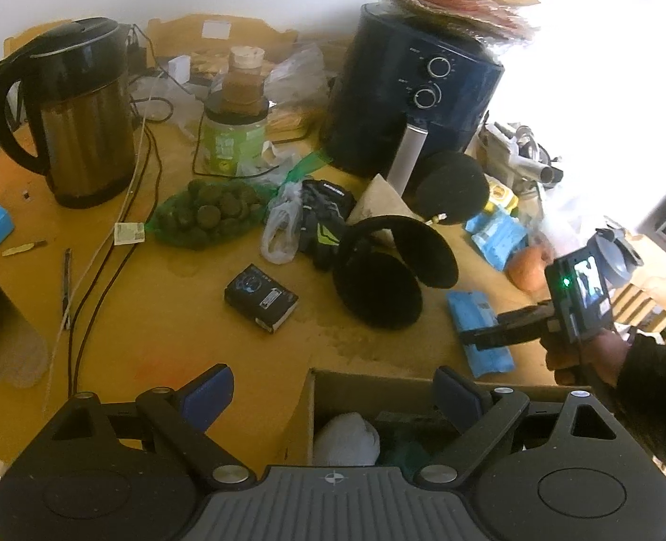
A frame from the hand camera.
Tell me the distance between the point at x=85, y=324 and the cardboard box located at x=304, y=427.
a. 7 in
b. 4 in
c. 12 in
d. 22 in
c. 12 in
How far does the point at x=440, y=67 lie from the point of view of this shot?
a. 10 in
b. 16 in
b. 16 in
How far back from the lens is the point at x=431, y=90?
a. 34 in
b. 5 in
c. 17 in
d. 9 in
c. 17 in
What's the distance to the cardboard box located at x=304, y=427 from the camera position?
a. 8 in
b. 5 in
c. 4 in
d. 2 in
a. 8 in
The point at x=142, y=36 is how far from the point at x=182, y=516?
a. 20 in
b. 10 in
c. 5 in
d. 40 in
d. 40 in
